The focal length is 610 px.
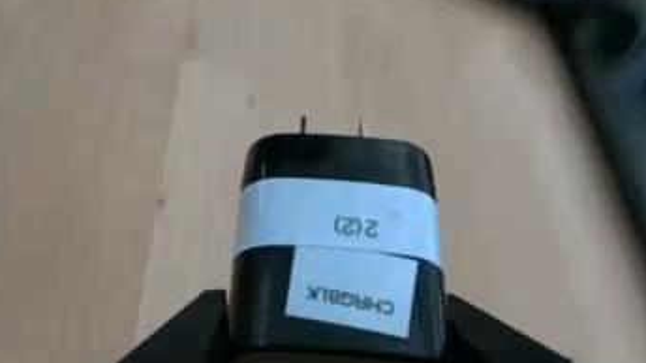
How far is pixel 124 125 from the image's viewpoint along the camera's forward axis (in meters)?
0.23

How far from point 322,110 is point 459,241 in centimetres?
9.0

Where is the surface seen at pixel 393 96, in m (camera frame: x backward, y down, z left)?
(-0.335, -0.045, -0.037)

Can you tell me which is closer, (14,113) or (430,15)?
(14,113)

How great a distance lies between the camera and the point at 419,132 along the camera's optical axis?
328mm

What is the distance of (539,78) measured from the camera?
0.43 metres

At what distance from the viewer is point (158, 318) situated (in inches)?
7.69

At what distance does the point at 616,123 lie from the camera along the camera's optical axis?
434 millimetres

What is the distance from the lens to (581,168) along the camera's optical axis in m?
0.39

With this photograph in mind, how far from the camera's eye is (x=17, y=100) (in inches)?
8.57

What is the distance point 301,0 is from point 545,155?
0.17 m

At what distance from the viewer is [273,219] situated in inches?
3.45

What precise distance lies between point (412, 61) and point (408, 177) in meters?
0.29

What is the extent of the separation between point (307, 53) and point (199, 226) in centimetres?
13.3

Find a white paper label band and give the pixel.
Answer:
(337,283)

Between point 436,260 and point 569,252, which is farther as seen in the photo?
point 569,252

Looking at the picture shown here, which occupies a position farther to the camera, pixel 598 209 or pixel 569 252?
pixel 598 209

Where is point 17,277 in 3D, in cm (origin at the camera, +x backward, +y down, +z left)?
(-18.0, 3.0, 9.6)
